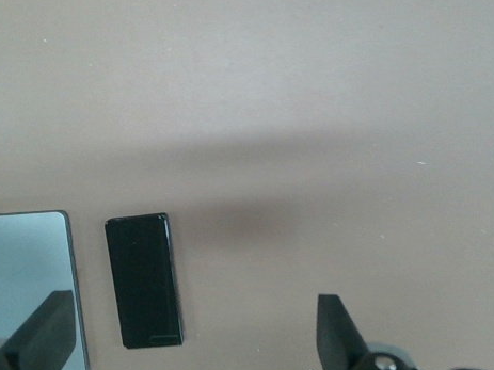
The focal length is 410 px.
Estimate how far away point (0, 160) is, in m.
0.47
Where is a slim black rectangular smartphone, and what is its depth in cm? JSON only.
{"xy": [138, 241], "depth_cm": 47.1}
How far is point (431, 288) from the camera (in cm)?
47.2
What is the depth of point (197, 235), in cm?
47.6
